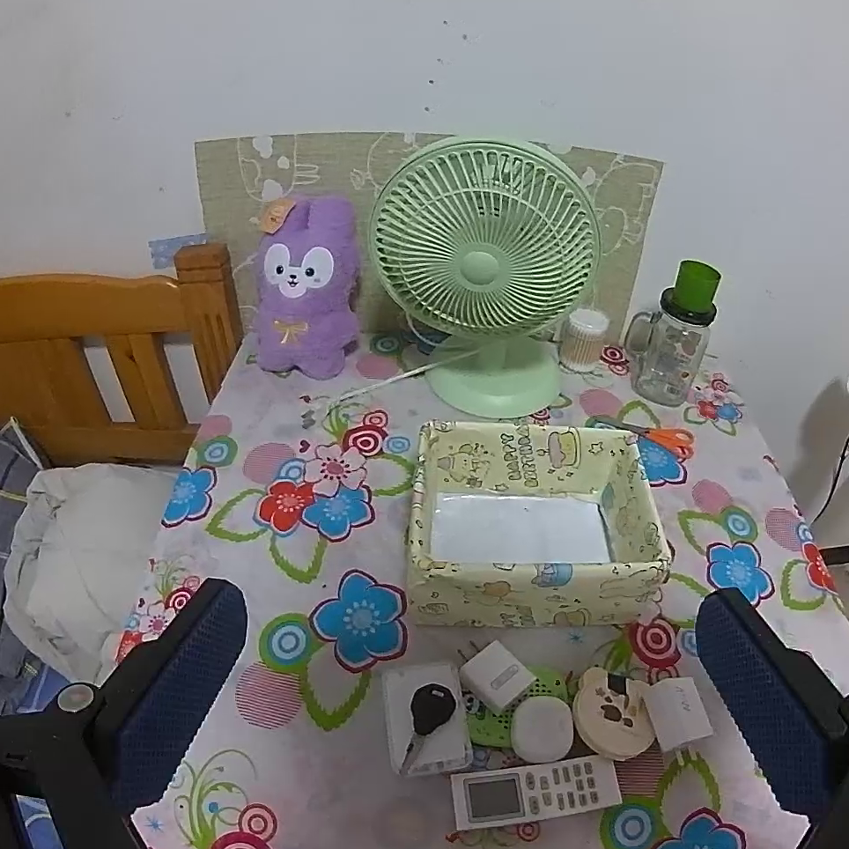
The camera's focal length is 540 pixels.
<question>If each were laid down on its own shelf, which would need the longer shelf, the white charger cube seen at column 493, row 673 or the green desk fan?
A) the white charger cube B) the green desk fan</question>
<answer>B)</answer>
<question>Turn the photo upside down with a half-turn. Is the green desk fan then to the left or right of the purple plush rabbit?
A) right B) left</question>
<answer>B)</answer>
<question>On a crowded shelf, which would be easier to squeeze into a gap, the purple plush rabbit or the white charger cube seen at column 493, row 673?
A) the purple plush rabbit B) the white charger cube</question>
<answer>B)</answer>
<question>Which direction, left or right as seen by the camera, moves the purple plush rabbit horizontally farther from the white charger cube seen at column 493, row 673?
A) right B) left</question>
<answer>B)</answer>
<question>Considering only the cotton-swab jar and the white charger cube seen at column 493, row 673, is the cotton-swab jar in the foreground or the background?
A) the foreground B) the background</question>
<answer>B)</answer>
<question>Considering only the purple plush rabbit and the white charger cube seen at column 493, row 673, is the white charger cube seen at column 493, row 673 in the background or the foreground?
A) the foreground B) the background</question>
<answer>A)</answer>
